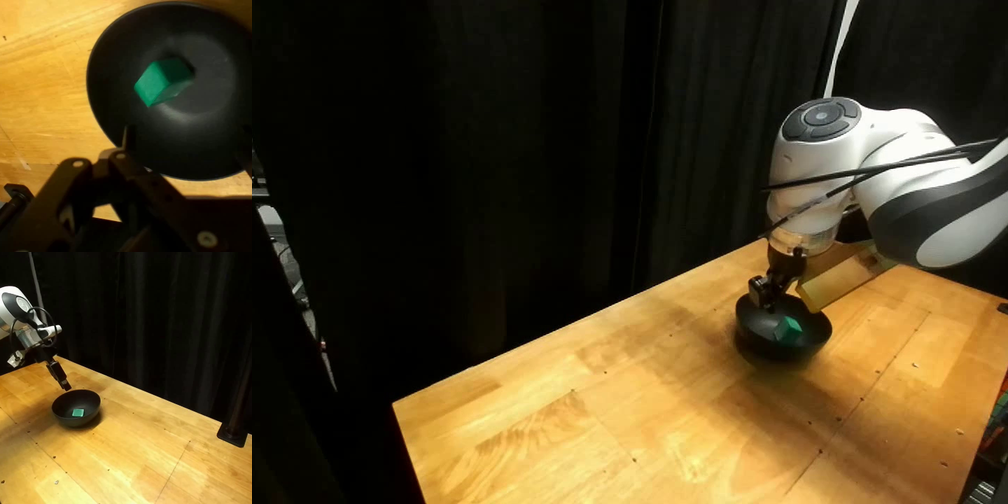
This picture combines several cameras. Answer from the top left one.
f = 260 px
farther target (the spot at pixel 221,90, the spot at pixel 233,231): spot at pixel 221,90
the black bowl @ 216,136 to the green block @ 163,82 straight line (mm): 81
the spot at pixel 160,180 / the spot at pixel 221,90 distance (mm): 179
